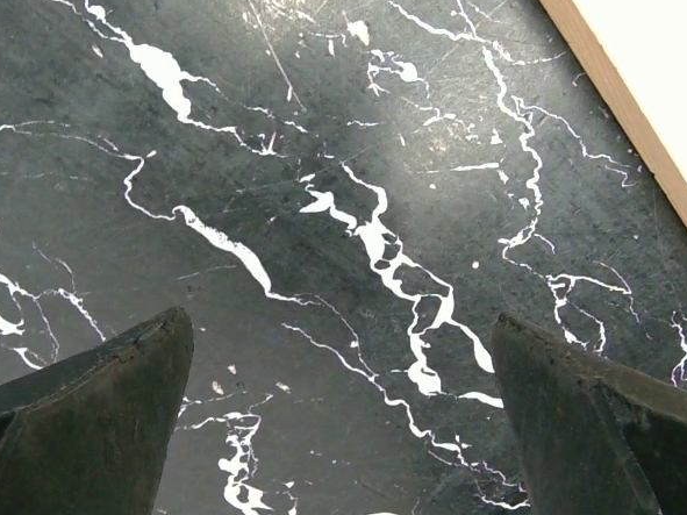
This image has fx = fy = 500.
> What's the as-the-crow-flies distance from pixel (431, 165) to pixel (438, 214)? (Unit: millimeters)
About 20 mm.
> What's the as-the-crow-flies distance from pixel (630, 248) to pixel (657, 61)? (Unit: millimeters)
About 75 mm.
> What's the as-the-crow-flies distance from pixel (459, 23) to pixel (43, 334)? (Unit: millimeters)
About 198 mm.
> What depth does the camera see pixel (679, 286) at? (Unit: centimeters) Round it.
Pixel (679, 286) sits about 22 cm away.
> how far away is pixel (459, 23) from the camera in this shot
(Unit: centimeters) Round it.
Roughly 17 cm.
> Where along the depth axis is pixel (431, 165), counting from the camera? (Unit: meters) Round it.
That's 0.19 m.
